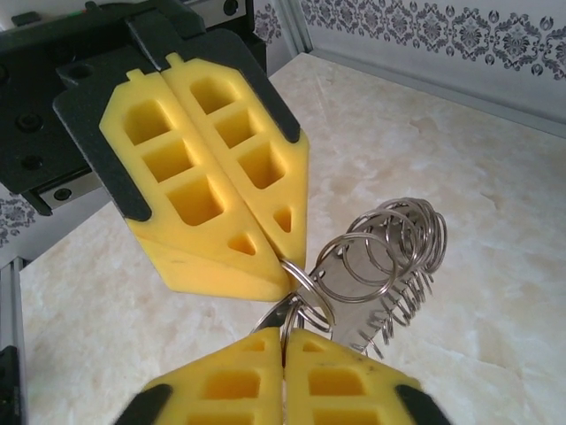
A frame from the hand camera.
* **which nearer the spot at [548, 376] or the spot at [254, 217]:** the spot at [254, 217]
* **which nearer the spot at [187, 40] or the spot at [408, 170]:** the spot at [187, 40]
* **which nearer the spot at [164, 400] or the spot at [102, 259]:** the spot at [164, 400]
